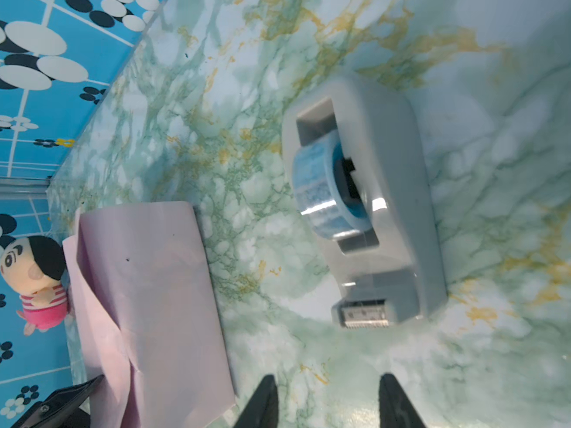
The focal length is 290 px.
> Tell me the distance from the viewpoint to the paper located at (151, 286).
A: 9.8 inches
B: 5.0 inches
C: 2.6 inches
A: 9.8 inches
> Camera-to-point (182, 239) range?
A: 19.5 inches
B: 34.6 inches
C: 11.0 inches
C: 11.0 inches
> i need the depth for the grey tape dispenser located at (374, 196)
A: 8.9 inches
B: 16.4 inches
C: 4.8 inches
C: 4.8 inches
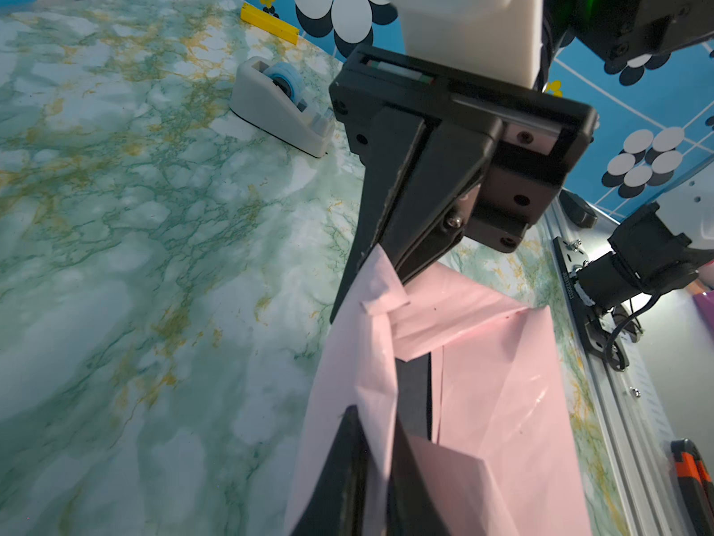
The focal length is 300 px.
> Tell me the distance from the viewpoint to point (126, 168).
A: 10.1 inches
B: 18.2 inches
A: 10.1 inches
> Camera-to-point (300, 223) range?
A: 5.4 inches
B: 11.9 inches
B: 11.9 inches
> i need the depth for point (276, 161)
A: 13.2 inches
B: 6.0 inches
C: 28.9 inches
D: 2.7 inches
A: 13.2 inches
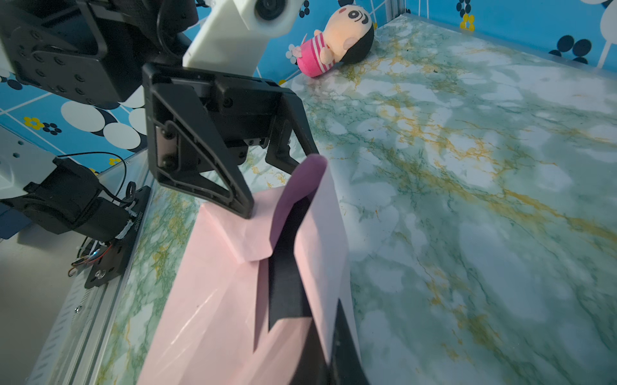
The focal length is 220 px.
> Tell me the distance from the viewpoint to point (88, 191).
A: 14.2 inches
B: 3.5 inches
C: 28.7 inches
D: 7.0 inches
A: 14.2 inches
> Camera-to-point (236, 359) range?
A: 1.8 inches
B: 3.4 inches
B: 3.4 inches
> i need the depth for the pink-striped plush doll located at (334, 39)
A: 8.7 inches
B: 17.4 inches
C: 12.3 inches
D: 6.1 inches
B: 17.4 inches
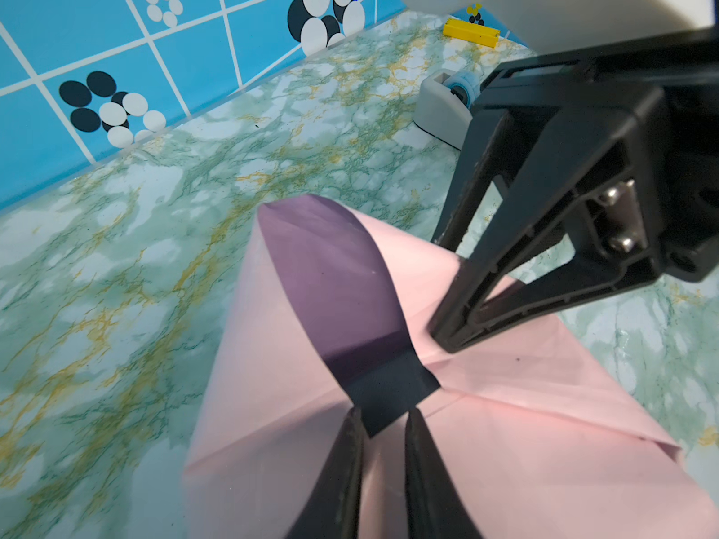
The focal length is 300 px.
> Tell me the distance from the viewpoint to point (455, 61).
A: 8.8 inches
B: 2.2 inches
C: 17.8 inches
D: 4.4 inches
C: 17.8 inches
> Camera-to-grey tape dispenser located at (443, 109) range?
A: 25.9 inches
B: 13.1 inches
B: 13.1 inches
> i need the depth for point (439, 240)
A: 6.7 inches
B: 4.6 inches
B: 4.6 inches
